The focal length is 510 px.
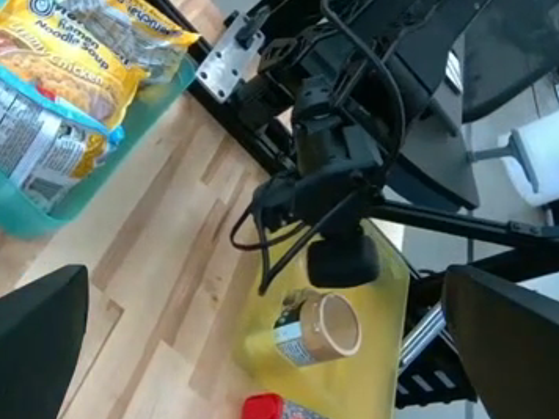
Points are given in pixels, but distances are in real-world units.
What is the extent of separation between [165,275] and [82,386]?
5.14 inches

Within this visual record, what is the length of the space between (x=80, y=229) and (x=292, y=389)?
252 millimetres

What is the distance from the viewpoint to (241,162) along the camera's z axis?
0.630 metres

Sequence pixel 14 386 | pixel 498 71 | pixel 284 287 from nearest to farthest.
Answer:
pixel 14 386 → pixel 284 287 → pixel 498 71

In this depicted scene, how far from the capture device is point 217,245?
547 mm

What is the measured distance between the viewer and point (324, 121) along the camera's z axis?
42.9 centimetres

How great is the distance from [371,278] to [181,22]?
38.6cm

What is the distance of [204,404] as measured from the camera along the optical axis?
461 millimetres

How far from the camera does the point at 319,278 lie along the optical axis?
0.471 metres

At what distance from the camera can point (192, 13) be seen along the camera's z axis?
66.3cm

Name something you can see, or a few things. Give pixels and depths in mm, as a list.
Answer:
- yellow tray (393, 294): 669 mm
- tape roll (322, 325): 449 mm

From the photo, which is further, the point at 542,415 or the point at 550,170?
the point at 550,170

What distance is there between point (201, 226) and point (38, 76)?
0.763 feet

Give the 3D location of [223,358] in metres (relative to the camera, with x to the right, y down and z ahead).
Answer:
(-0.056, 0.145, 0.497)

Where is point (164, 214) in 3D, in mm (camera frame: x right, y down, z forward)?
(-118, 5, 507)

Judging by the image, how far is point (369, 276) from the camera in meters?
0.466

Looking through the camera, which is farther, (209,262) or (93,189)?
(209,262)

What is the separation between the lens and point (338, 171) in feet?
1.268
